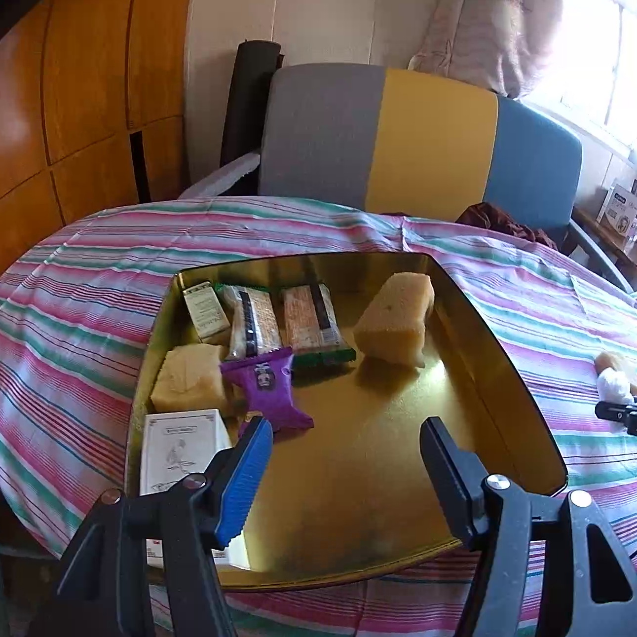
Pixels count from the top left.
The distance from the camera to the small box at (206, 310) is 25.8 cm.
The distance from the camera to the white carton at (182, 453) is 14.8 cm.
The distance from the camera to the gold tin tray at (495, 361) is 23.2 cm.
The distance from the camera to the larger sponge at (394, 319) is 23.1 cm.
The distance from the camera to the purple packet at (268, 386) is 20.8 cm.
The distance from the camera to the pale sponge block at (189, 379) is 20.3 cm.
